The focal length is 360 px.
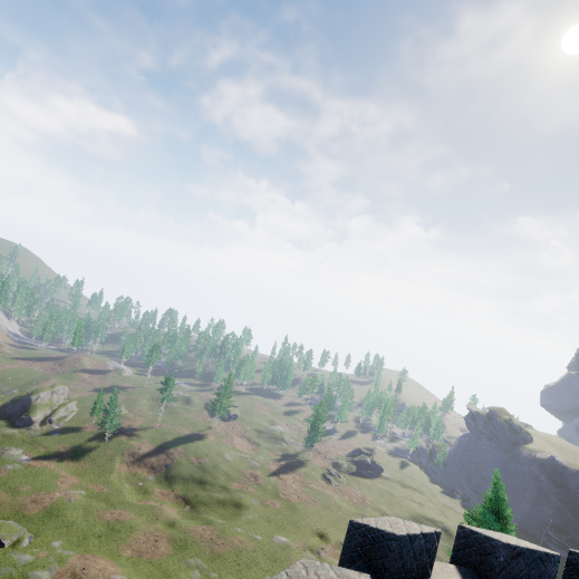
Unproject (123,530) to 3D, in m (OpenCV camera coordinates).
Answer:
(-21.48, 31.05, 44.19)

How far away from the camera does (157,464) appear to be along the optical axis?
6634 cm

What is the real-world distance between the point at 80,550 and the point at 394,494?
62458 mm

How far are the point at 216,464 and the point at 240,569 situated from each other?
92.2ft

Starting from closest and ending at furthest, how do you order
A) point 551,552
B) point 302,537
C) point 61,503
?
1. point 551,552
2. point 61,503
3. point 302,537

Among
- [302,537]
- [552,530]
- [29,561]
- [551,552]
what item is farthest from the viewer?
[552,530]

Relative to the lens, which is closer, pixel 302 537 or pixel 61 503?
pixel 61 503

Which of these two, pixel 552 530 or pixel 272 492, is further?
pixel 552 530

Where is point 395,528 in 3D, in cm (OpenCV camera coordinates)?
(214, 494, 743)

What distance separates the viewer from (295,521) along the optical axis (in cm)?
5779

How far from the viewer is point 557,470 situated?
8184 cm

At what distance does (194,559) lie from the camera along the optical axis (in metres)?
42.7

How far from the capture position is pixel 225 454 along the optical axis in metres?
75.4

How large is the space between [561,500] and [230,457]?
70922 mm

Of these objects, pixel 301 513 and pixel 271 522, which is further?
pixel 301 513

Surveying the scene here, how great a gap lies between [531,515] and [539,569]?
97355mm

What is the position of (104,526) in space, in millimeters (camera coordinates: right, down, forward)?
(-24016, 30628, 44262)

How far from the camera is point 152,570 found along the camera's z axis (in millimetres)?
38714

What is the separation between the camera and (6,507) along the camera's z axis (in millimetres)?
42710

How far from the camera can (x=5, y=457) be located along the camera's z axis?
52409 mm

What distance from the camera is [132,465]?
64047 millimetres

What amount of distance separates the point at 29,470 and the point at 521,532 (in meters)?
93.5

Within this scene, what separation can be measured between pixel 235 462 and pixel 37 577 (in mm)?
44271
